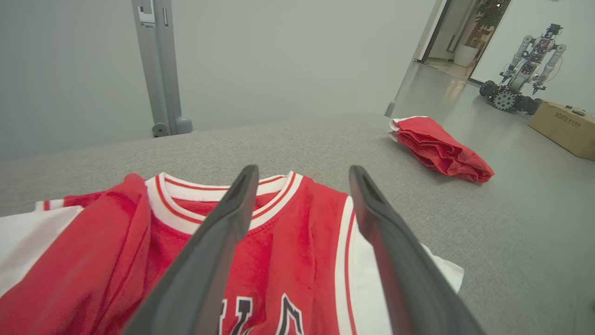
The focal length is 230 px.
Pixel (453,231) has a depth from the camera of 10.7 in.
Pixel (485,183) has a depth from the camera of 15.0 in.
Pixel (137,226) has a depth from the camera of 6.6 in.
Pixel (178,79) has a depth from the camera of 22.7 in.
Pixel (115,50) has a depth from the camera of 18.0 in.
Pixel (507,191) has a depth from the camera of 15.1 in.
